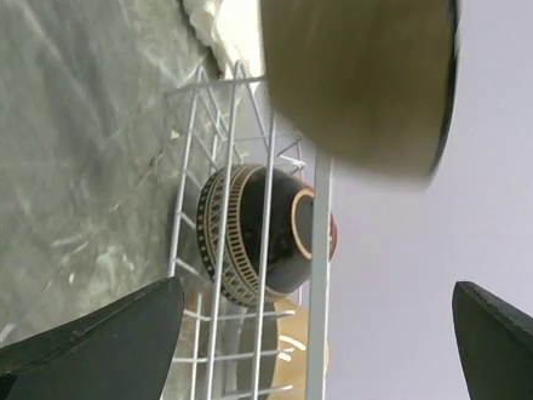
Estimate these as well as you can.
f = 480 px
Moving the smooth tan bowl at pixel x=359, y=16 away from the photo's centre by pulling: which side is the puller on, left or right?
right

Suppose the planner flips the frame vertically. Which side, right or left, holds the smooth tan bowl at pixel x=359, y=16?
right

